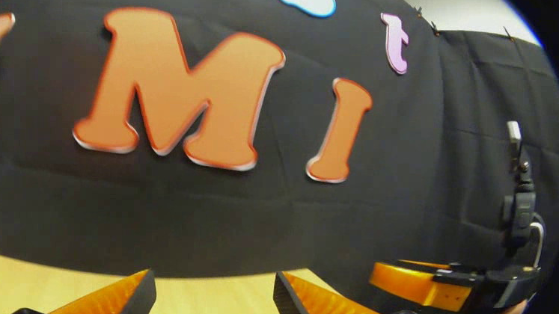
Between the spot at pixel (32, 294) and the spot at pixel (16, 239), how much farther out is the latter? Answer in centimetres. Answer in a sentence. Taking the spot at pixel (32, 294) as the reference, the spot at pixel (16, 239) is farther away by 4.2cm.
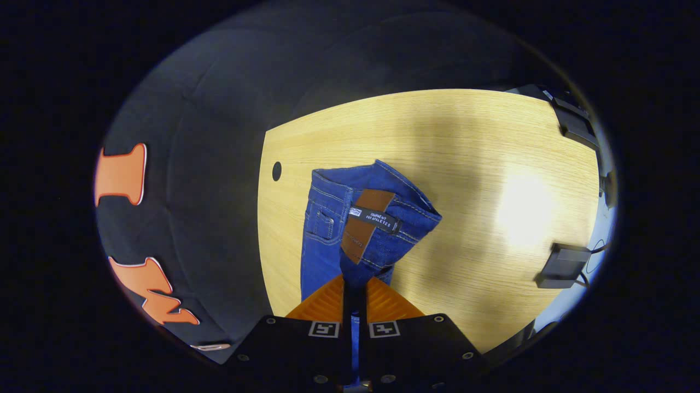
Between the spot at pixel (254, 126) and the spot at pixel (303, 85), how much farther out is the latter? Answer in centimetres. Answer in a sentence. Taking the spot at pixel (254, 126) as the reference, the spot at pixel (303, 85) is farther away by 7.7cm.
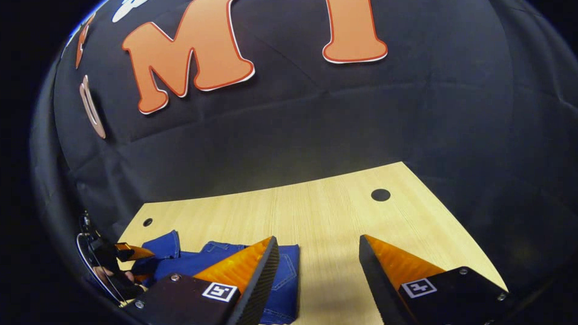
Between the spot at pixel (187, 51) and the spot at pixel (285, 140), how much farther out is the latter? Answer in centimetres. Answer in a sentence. Taking the spot at pixel (187, 51) as the reference, the spot at pixel (285, 140) is farther away by 18.7cm.
